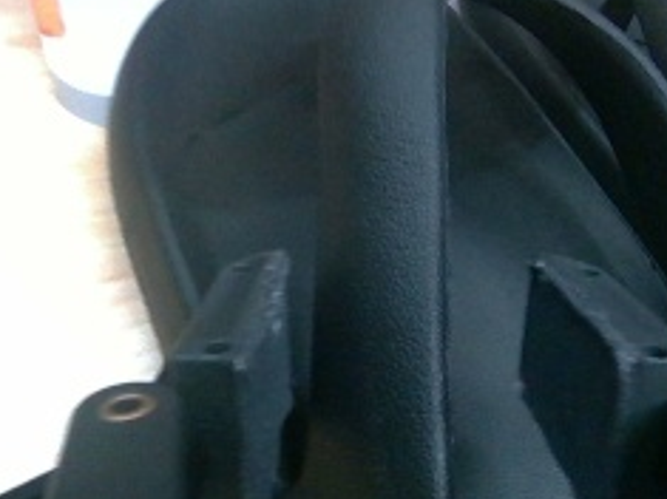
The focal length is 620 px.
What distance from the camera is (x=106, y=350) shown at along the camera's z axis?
14.5 cm

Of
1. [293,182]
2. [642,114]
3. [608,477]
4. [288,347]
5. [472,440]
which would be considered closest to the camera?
[608,477]

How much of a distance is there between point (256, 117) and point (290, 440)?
112 mm

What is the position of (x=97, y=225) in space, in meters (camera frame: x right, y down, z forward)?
(-0.063, -0.006, 0.167)

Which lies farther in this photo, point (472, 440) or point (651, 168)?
point (651, 168)

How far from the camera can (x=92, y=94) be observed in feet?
0.602

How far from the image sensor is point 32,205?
16.9cm

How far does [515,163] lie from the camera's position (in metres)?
0.178

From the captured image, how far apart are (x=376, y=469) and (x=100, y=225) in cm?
11.3

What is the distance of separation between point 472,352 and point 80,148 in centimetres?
12.7

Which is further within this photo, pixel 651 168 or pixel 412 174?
pixel 651 168

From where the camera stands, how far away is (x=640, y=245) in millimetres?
160

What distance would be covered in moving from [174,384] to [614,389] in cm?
5.1

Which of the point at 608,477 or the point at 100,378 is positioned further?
the point at 100,378

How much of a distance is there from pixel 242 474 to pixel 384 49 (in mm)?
72

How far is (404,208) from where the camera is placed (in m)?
0.097

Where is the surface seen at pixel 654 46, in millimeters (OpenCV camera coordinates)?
(74, -47, 142)

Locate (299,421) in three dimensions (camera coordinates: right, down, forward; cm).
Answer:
(-0.5, 2.5, 8.8)

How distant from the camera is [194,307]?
0.113 meters

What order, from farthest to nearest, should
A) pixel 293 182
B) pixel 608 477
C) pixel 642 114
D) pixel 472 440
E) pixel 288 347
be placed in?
pixel 293 182 > pixel 642 114 > pixel 472 440 > pixel 288 347 > pixel 608 477

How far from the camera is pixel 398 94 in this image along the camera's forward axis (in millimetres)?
104

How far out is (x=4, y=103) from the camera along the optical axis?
191mm

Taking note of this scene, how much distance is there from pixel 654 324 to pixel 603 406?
0.012 metres
